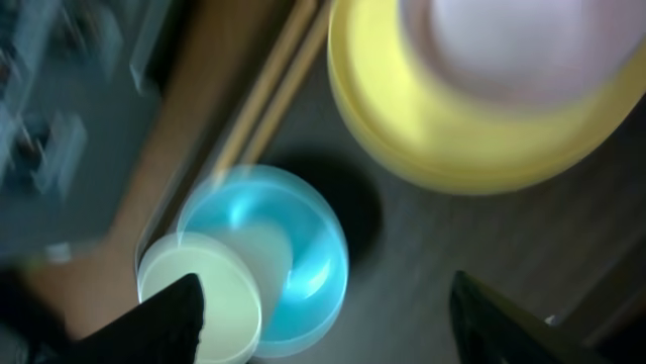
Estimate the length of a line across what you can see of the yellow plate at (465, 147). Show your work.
Physical size ≈ 17.0 cm
Edges: (331, 80), (614, 128)
Size in pixels = √((614 − 331)² + (128 − 80)²) = 287 px
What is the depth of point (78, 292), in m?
0.316
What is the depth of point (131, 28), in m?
0.214
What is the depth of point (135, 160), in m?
0.278
